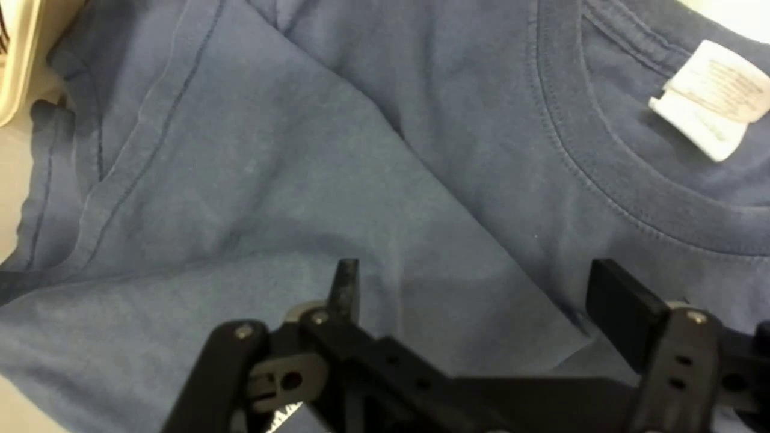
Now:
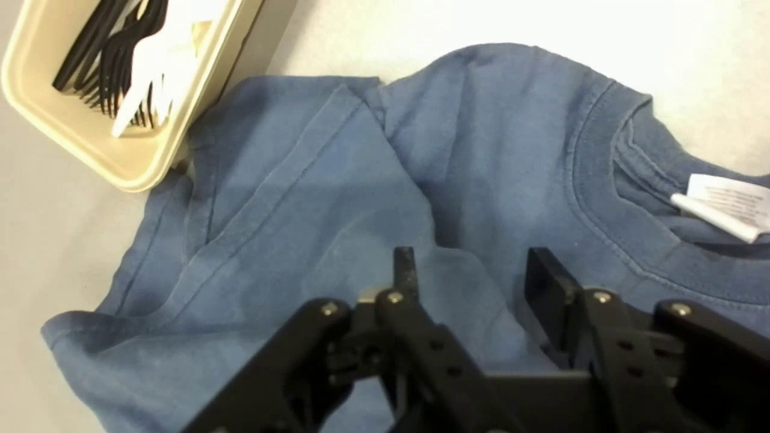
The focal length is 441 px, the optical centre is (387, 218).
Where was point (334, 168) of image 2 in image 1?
[220, 76]
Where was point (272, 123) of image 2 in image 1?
[144, 32]
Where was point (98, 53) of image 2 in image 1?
out of view
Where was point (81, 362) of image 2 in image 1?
out of view
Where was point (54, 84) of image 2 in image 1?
out of view
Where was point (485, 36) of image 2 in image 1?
out of view
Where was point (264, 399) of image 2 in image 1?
on the gripper
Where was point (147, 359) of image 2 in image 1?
[49, 312]
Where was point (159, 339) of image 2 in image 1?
[61, 290]
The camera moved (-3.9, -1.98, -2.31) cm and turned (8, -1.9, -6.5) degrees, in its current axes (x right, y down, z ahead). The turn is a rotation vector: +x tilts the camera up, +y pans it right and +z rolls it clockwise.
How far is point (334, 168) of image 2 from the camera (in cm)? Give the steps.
Same point in image 1: (220, 76)
Lens distortion: small
Corrected for the turn = (220, 76) rotated by (-8, 1.9, 6.5) degrees = (255, 126)
Disparity in x = 255 - 334 = -79 px
Pixels from centre = 255 - 387 = -132 px
Depth = (focal length * move right - pixels from centre * move ahead) / disparity = (441 * (-3.9) - (-132) * (-2.31)) / (-79) = (-1719.9 - 304.92) / (-79) = -2024.82 / (-79) = 25.6 cm
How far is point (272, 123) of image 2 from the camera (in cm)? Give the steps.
Same point in image 1: (144, 32)
Lens distortion: small
Corrected for the turn = (144, 32) rotated by (-8, 1.9, 6.5) degrees = (192, 80)
Disparity in x = 192 - 272 = -80 px
Pixels from centre = 192 - 387 = -195 px
Depth = (focal length * move right - pixels from centre * move ahead) / disparity = (441 * (-3.9) - (-195) * (-2.31)) / (-80) = (-1719.9 - 450.45) / (-80) = -2170.35 / (-80) = 27.1 cm
